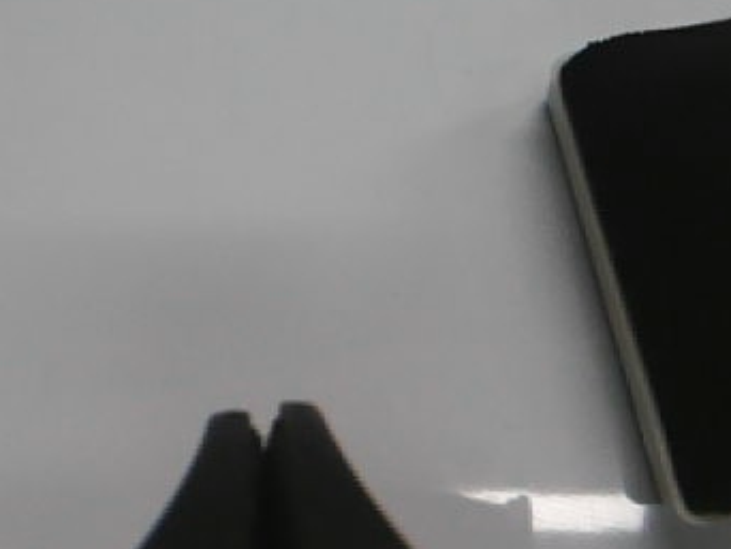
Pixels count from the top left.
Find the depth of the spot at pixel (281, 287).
~275 mm
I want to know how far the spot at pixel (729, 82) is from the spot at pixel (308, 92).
~105 mm
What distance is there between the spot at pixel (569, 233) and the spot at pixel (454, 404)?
~54 mm
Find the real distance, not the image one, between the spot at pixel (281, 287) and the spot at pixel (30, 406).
~72 mm
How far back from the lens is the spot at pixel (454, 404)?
~272 mm
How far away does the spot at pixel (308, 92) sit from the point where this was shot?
~283 mm
